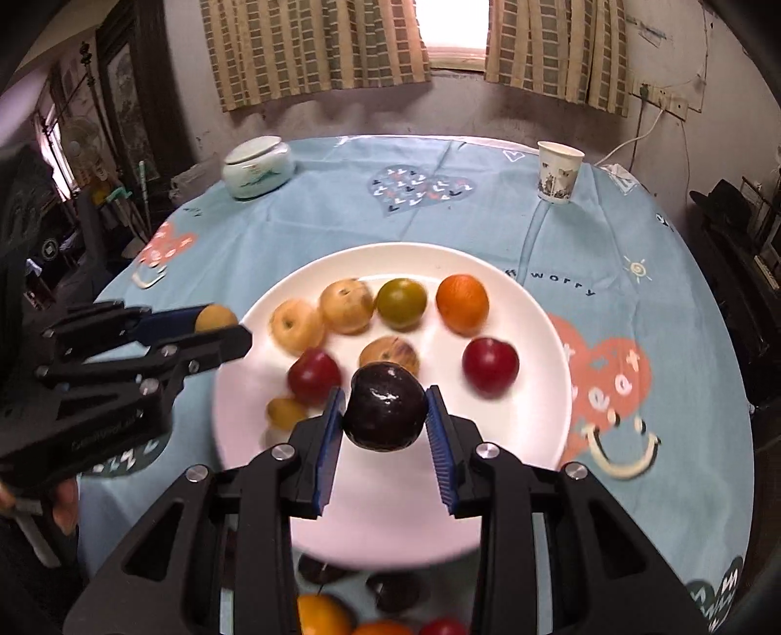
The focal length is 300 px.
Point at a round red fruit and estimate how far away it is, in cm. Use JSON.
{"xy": [489, 362], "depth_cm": 18.1}
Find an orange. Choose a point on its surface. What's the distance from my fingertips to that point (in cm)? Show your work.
Where the fingertips would meet: pixel (388, 402), depth ≈ 12.9 cm
Orange: pixel (462, 298), depth ≈ 21.1 cm
Forward = object depth - fingertip depth = 21.1 - 12.9 = 8.2 cm
Right of the fingertips ≈ 5.4 cm
Down from the fingertips ≈ -5.2 cm
Straight-line distance = sqrt(forward^2 + right^2 + down^2) = sqrt(8.2^2 + 5.4^2 + (-5.2)^2) = 11.1 cm
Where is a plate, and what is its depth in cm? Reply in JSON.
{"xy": [386, 517], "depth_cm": 15.6}
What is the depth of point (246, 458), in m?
0.17
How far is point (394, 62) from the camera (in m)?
0.67
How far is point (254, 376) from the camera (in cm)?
22.2
